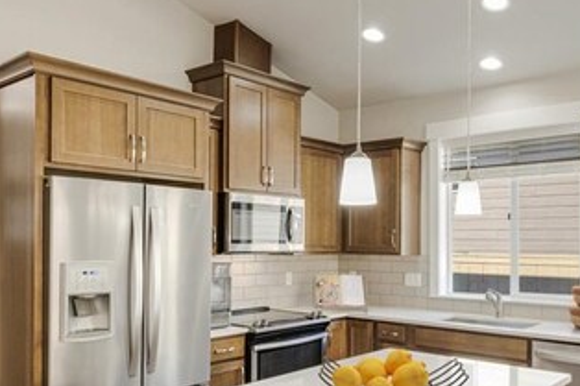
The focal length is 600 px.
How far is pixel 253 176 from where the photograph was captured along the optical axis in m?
4.34

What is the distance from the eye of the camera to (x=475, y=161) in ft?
15.6

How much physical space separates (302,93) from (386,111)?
99 centimetres

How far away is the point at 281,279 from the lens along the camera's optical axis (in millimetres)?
5080

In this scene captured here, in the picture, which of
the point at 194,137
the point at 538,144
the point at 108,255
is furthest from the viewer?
the point at 538,144

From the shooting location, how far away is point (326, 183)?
513 centimetres

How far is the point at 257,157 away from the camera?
14.3ft

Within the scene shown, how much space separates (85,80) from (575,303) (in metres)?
3.27

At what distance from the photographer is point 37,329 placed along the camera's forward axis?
294 centimetres

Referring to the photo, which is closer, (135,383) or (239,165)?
(135,383)

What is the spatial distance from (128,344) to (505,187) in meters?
3.03

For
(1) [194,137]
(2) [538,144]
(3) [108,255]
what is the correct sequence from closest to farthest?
(3) [108,255], (1) [194,137], (2) [538,144]

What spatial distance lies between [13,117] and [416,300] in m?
3.29

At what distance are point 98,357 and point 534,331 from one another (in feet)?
8.42

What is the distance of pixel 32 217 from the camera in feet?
9.87

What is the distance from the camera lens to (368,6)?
13.2 ft

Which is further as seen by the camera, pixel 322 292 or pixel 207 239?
pixel 322 292

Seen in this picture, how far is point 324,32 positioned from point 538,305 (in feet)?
8.36

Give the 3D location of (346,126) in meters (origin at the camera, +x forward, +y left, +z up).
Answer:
(5.63, -0.55, 0.62)

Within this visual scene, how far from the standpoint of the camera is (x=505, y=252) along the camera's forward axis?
4543mm

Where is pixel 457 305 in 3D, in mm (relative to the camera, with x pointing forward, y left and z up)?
(4701, -1379, -925)

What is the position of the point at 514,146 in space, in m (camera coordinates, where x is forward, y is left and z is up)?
(4.51, -1.77, 0.36)

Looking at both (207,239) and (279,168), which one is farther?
(279,168)
